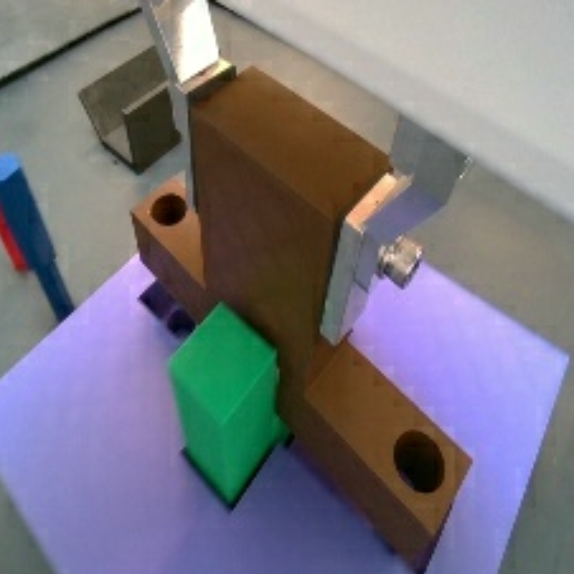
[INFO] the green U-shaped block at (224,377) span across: 40 mm
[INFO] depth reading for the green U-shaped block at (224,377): 149 mm
